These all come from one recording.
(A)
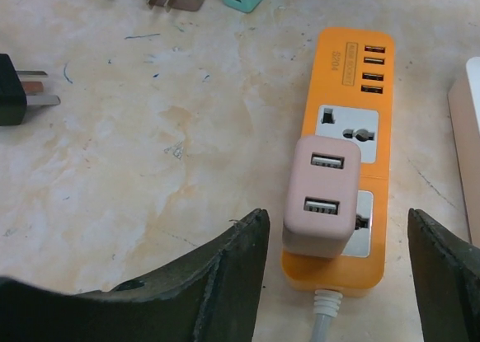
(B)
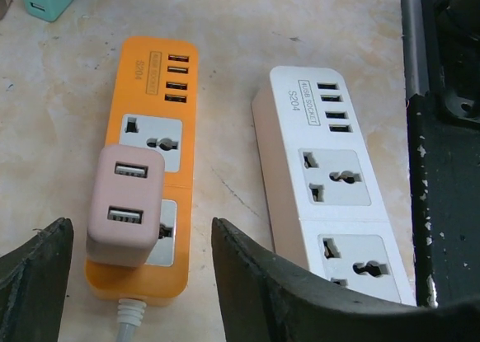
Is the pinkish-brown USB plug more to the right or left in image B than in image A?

left

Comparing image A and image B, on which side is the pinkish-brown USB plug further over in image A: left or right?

right

